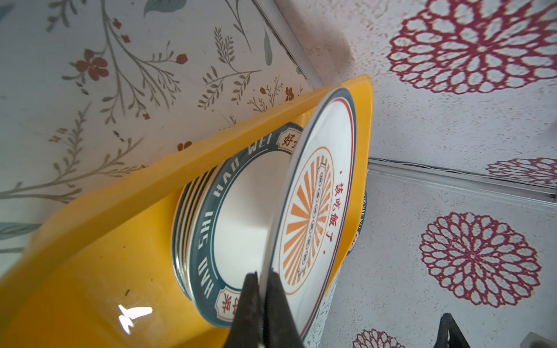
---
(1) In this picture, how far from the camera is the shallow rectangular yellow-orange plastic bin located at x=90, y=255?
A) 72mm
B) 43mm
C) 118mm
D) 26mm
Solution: C)
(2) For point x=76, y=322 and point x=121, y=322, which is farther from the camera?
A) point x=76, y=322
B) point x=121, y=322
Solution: B)
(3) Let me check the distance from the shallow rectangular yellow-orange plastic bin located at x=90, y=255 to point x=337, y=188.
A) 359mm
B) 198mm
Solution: B)
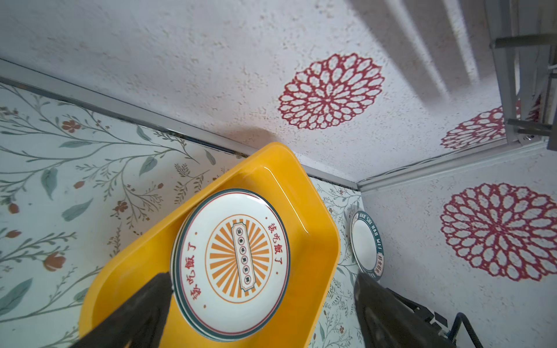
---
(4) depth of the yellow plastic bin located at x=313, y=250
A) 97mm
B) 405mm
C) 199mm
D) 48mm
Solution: B)
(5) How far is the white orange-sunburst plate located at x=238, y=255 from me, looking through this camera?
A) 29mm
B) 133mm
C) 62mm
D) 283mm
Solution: D)
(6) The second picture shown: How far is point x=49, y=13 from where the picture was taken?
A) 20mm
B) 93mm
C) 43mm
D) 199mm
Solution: D)
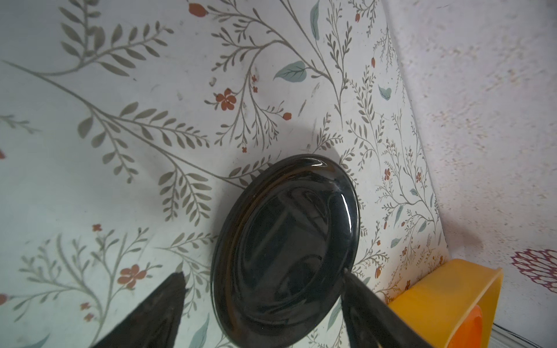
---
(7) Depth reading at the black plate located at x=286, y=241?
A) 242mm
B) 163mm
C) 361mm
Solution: B)
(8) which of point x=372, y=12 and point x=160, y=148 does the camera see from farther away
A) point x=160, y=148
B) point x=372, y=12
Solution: B)
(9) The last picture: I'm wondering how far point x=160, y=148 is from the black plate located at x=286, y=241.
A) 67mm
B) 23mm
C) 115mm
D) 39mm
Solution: C)
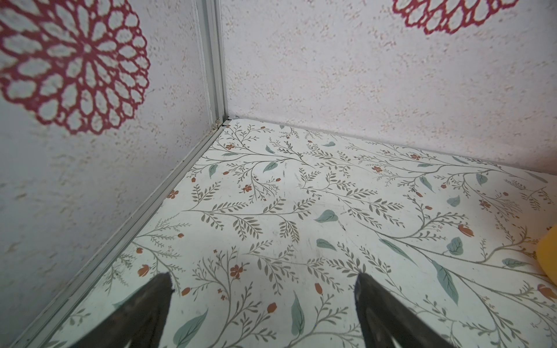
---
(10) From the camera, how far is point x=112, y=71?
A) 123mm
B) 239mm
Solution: B)
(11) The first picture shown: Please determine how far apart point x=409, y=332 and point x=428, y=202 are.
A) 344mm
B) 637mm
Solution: A)
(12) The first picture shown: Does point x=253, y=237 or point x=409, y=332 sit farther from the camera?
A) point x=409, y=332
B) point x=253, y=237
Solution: A)
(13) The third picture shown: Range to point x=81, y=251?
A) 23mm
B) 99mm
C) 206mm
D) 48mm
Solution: B)
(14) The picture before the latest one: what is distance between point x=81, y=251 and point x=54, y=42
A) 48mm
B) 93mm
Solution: B)
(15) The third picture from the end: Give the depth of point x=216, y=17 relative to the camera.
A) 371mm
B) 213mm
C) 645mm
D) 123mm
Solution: B)
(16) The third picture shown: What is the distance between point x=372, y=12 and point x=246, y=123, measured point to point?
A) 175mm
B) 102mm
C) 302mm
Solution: A)
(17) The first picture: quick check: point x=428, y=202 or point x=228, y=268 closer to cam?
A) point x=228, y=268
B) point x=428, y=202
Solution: A)
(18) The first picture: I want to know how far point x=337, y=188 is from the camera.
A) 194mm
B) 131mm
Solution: A)
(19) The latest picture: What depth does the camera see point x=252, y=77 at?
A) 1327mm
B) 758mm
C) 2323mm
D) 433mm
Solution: D)
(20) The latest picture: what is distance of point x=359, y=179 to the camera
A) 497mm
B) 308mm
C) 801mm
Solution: B)
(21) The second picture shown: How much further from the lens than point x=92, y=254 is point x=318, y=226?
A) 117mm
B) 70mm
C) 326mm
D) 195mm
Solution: D)
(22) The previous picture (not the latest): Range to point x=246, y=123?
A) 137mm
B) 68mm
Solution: A)
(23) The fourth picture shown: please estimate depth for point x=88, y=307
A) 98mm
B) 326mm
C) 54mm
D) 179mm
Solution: D)
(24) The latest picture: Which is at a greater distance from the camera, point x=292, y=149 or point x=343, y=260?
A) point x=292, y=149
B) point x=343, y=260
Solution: A)
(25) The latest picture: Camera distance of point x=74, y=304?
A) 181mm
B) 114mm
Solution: A)
